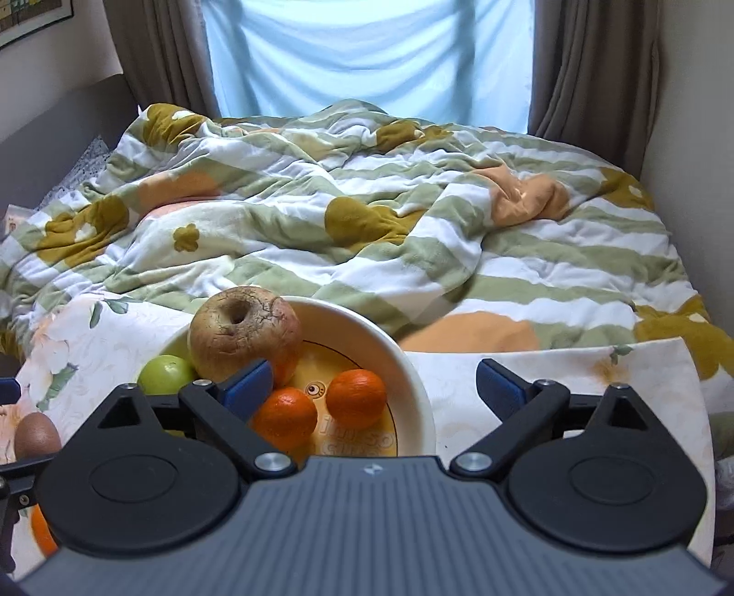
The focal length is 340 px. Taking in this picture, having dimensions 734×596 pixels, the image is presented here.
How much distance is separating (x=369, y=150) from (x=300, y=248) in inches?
17.06

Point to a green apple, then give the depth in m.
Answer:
(165, 374), 0.170 m

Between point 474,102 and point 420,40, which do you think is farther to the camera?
point 474,102

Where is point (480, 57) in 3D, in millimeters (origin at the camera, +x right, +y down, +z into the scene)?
(399, -828, 1006)

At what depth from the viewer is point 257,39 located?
1085 mm

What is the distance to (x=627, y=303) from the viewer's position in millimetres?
433

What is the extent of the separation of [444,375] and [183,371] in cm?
17.4

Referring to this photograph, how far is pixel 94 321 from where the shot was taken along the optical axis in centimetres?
27.3

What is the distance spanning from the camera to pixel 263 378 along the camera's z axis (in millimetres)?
120

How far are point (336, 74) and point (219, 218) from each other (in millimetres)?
888

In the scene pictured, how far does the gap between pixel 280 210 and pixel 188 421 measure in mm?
599

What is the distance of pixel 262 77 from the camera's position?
1209mm

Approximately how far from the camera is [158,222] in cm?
64.2

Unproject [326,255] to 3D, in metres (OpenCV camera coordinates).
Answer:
(-0.079, -0.050, 0.597)

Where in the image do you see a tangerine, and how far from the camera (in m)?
(357, 398), 0.178 m

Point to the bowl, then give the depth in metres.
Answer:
(420, 390), 0.179 metres

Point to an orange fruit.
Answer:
(44,534)

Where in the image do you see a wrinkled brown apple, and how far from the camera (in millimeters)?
(245, 337), 174 millimeters

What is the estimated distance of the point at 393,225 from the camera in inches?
22.79

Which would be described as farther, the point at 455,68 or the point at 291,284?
the point at 455,68

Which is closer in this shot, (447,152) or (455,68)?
(447,152)

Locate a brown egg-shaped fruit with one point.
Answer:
(36, 433)

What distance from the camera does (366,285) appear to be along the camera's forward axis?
45.5cm
